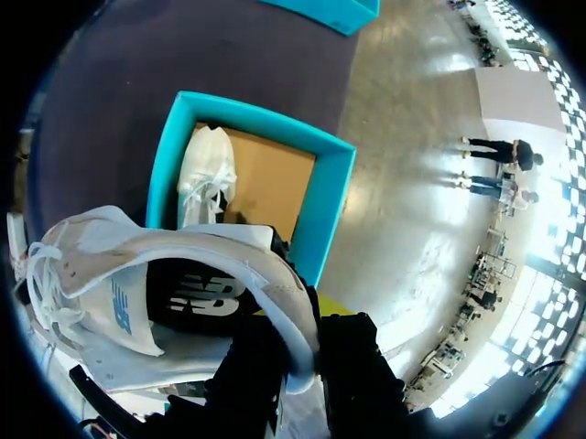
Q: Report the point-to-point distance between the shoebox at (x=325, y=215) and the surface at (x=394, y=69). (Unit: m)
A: 2.08 m
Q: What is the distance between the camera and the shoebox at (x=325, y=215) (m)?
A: 0.35 m
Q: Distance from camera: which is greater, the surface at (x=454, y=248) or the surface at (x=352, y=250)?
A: The surface at (x=454, y=248)
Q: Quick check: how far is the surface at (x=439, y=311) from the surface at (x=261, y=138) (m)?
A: 5.49 m
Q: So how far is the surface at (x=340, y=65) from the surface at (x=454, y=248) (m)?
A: 3.98 m
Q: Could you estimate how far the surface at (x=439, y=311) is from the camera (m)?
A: 3.75 m
